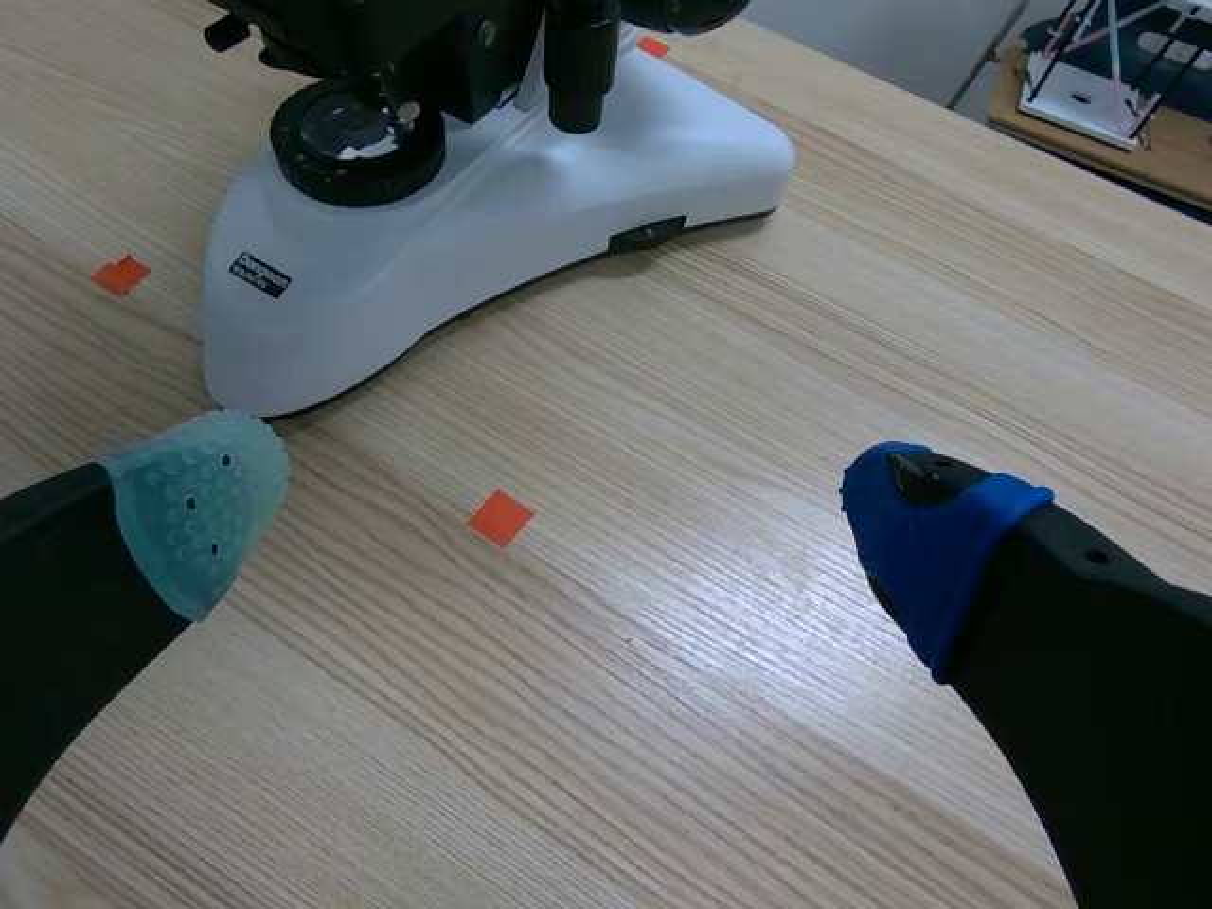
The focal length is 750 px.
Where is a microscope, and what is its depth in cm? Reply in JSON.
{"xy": [478, 146], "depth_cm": 29.6}
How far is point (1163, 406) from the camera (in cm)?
37.5
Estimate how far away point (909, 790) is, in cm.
27.1
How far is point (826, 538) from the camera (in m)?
0.317
